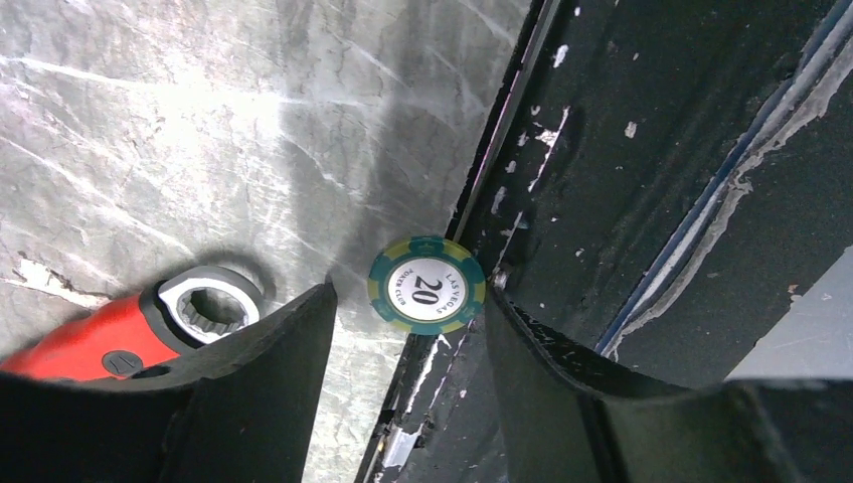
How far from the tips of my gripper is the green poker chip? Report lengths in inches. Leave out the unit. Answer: 0.5
